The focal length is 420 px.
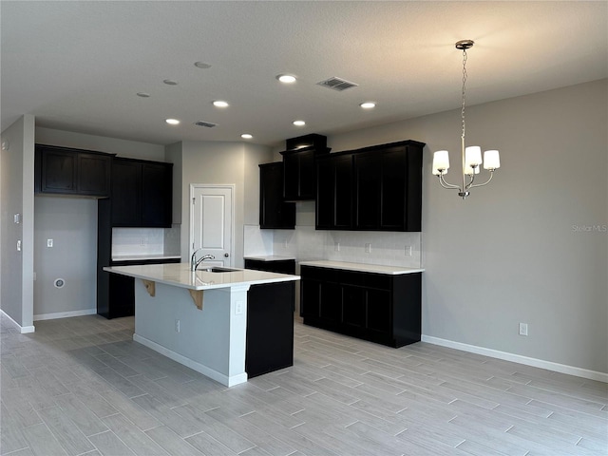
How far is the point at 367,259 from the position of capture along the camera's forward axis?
19.4 ft

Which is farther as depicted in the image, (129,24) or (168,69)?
(168,69)

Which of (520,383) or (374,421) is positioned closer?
(374,421)

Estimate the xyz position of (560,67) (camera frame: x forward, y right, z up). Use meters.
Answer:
(3.65, 2.23, 1.39)

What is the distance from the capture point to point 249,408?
128 inches

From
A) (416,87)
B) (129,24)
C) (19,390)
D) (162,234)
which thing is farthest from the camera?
(162,234)

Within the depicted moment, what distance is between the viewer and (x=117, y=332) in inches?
219

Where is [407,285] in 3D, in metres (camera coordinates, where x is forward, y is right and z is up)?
(5.08, 1.25, -0.70)

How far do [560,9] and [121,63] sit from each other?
11.1 ft

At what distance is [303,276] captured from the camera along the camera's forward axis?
5941 mm

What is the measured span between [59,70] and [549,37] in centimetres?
414

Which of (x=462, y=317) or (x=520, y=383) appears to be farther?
(x=462, y=317)

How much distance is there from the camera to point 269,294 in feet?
13.4

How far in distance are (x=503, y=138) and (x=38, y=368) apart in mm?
5341

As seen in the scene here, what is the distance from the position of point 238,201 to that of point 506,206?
4234mm

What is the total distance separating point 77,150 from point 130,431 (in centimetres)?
457

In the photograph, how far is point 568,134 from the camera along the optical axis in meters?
4.12

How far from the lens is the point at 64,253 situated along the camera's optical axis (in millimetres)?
6449

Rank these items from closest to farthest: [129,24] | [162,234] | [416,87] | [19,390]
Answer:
[129,24] < [19,390] < [416,87] < [162,234]

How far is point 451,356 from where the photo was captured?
15.3 feet

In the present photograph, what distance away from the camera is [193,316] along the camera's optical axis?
420 centimetres

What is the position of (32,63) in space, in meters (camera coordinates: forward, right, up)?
(3.69, -2.39, 1.45)

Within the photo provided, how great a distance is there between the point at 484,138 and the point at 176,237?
16.6ft
